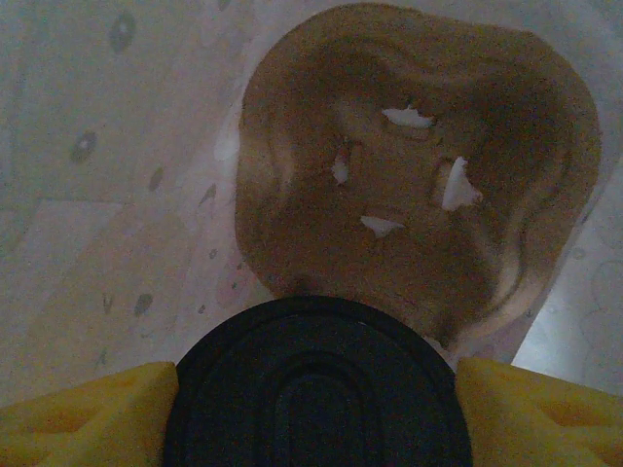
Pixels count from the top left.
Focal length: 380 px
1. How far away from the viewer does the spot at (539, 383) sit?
Around 74 mm
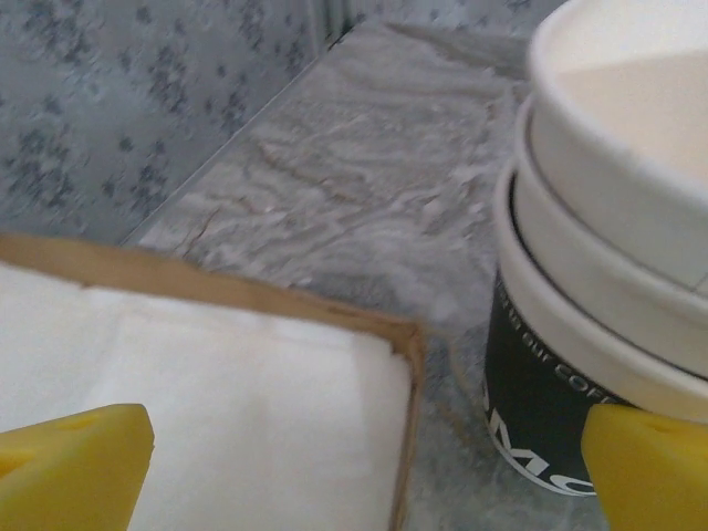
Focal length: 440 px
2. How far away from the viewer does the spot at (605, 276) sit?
Around 70 mm
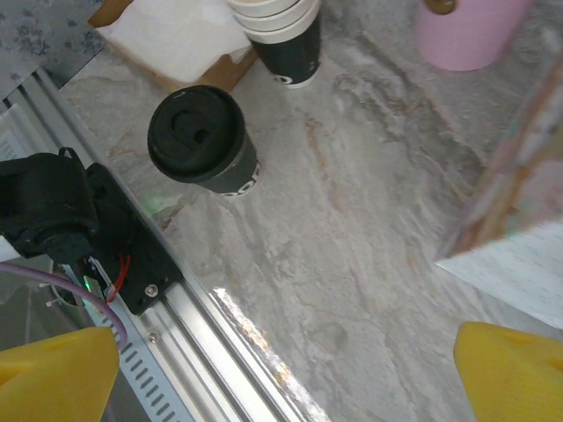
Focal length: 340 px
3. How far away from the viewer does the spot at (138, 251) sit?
Around 397 mm
